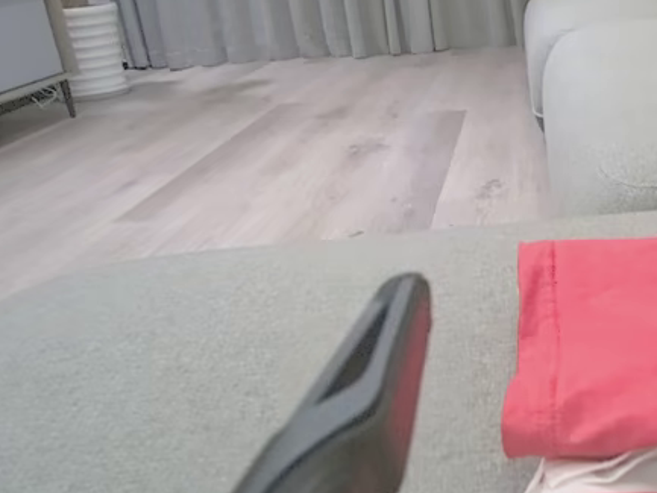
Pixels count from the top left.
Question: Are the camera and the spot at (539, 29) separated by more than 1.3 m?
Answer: yes

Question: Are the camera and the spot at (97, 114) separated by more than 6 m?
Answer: no

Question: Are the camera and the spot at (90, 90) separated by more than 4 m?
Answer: no

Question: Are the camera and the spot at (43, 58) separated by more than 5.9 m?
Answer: no

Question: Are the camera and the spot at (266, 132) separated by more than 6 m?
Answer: no

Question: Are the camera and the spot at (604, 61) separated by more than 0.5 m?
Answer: yes

